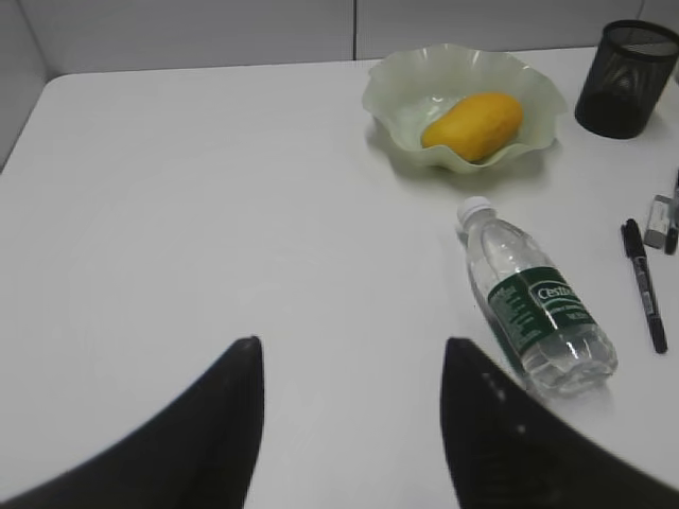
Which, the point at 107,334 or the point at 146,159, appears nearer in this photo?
the point at 107,334

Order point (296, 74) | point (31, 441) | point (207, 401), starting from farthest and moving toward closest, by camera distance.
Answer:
point (296, 74)
point (31, 441)
point (207, 401)

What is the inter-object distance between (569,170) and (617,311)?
0.597ft

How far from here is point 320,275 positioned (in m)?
0.45

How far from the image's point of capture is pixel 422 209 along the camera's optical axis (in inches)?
20.05

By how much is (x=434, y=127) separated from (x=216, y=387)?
1.576 ft

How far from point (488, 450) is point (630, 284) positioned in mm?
426

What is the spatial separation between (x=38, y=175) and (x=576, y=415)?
1.753 feet

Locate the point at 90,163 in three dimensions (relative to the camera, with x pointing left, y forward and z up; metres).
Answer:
(0.261, 0.550, 0.075)

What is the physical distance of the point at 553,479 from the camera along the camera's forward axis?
0.219ft

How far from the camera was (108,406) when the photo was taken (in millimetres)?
367

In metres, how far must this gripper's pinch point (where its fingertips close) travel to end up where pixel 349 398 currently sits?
0.27

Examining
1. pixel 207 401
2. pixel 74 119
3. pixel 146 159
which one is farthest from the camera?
pixel 74 119

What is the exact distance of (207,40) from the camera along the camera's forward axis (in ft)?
2.19

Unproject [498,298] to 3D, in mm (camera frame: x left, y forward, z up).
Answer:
(-120, 395, -48)

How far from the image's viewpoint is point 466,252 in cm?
47.0

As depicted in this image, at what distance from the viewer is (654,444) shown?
354mm

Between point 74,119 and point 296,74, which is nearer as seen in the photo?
point 74,119

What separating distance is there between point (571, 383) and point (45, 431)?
0.36 m

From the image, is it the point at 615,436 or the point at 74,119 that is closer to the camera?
the point at 615,436

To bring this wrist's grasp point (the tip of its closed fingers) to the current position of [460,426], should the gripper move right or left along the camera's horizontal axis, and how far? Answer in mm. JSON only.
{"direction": "right", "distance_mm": 21}

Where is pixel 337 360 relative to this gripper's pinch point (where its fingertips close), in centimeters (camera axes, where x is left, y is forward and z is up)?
(0.4, 27.3, -6.2)

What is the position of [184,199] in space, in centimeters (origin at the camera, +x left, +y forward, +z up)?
(15.3, 51.4, 3.5)

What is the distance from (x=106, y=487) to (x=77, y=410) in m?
0.35

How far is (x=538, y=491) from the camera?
66 mm

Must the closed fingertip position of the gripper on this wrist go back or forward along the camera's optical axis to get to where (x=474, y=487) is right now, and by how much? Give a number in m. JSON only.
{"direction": "back", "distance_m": 0.025}

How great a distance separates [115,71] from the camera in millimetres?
681
